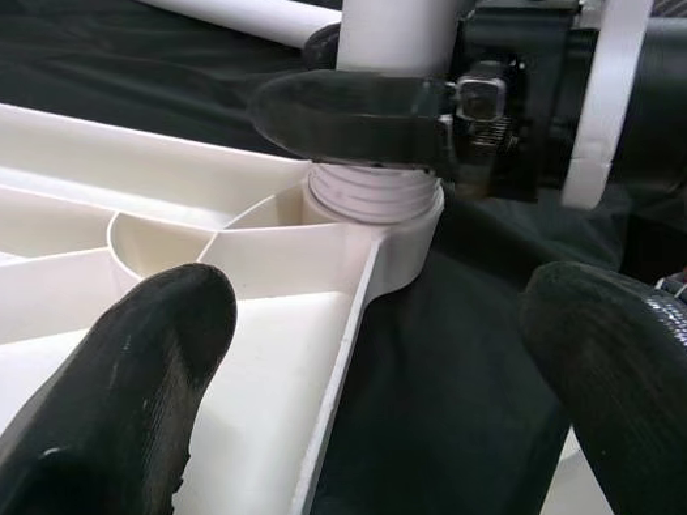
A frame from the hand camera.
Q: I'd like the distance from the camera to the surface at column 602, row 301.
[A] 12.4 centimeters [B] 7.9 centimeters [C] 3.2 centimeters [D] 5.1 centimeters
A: B
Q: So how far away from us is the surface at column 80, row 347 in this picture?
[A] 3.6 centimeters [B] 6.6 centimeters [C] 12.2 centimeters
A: B
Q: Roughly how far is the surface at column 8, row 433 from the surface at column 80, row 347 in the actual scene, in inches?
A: 0.5 inches
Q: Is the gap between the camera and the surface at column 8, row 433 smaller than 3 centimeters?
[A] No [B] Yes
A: A
